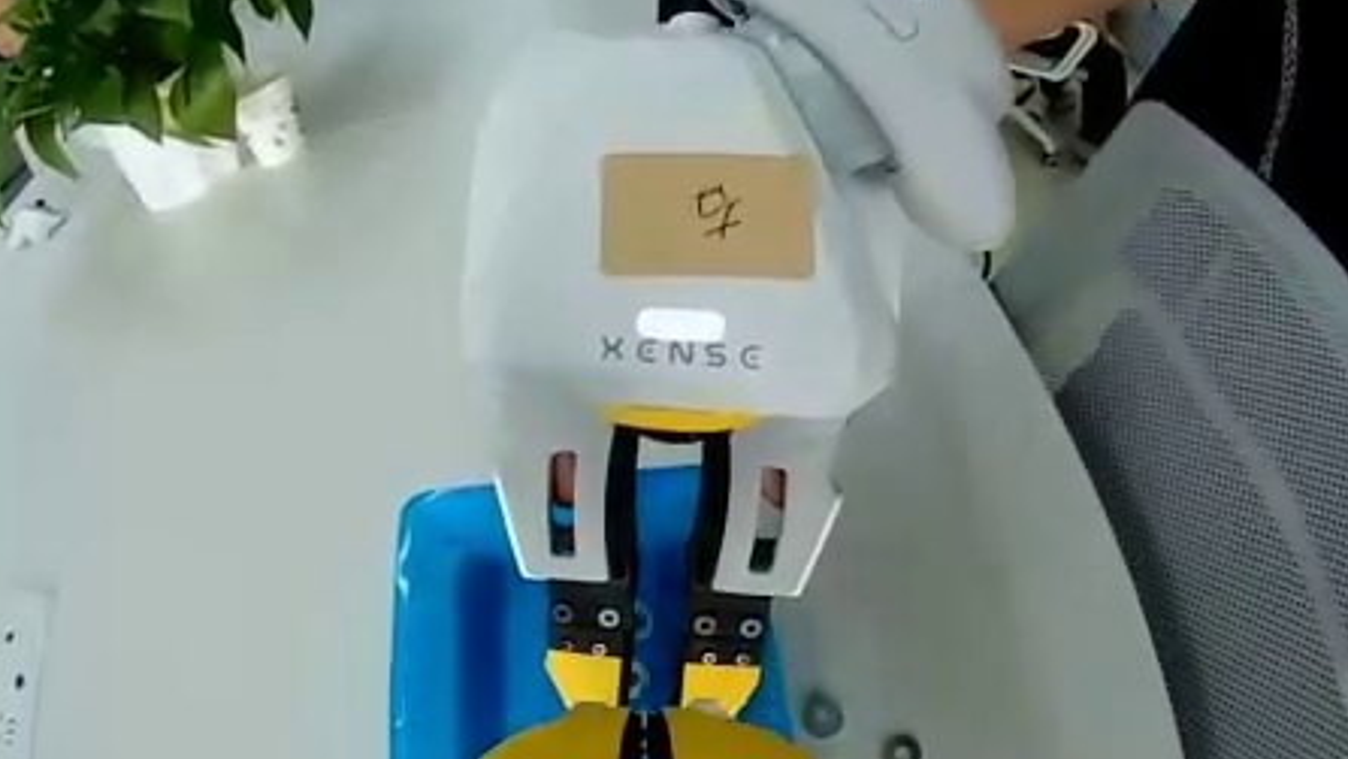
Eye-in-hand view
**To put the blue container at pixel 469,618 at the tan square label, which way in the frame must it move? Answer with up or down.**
up

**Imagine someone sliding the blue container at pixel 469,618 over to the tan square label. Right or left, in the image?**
right

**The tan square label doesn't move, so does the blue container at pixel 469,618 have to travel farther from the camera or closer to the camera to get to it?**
closer

